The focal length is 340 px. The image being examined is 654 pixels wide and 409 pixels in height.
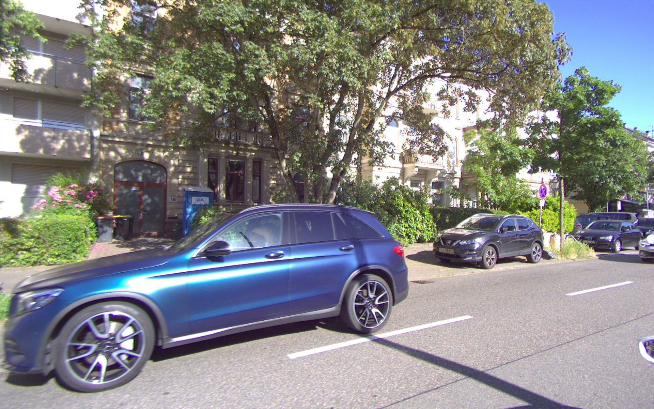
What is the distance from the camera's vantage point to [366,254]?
14.6 feet

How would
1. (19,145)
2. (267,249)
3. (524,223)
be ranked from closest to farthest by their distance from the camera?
(267,249) → (524,223) → (19,145)

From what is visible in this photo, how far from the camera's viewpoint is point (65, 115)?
1507 cm

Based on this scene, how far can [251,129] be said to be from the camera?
1789 cm

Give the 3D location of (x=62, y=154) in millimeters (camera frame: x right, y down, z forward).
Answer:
(-11380, -2164, 14317)

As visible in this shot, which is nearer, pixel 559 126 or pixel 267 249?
pixel 267 249

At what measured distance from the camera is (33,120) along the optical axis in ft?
47.7

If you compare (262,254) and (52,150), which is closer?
(262,254)

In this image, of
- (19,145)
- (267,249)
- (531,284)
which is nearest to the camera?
(267,249)

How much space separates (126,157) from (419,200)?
556 inches

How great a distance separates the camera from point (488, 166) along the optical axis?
2310cm

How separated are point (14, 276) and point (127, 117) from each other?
10.7 metres

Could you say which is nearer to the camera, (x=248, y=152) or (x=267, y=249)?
(x=267, y=249)

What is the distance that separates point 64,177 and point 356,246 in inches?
556

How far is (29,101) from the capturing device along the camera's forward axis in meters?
14.5

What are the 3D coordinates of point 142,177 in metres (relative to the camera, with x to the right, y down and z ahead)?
(-9.33, -1.41, 16.75)

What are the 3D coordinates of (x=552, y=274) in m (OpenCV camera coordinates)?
(5.78, 1.68, 8.70)

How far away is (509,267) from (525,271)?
75cm

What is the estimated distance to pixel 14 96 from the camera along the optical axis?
14.2 m

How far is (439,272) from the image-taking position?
9.08 m

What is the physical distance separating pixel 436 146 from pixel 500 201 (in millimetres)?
12187

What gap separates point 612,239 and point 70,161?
2478 centimetres

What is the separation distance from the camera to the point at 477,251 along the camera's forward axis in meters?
10.1
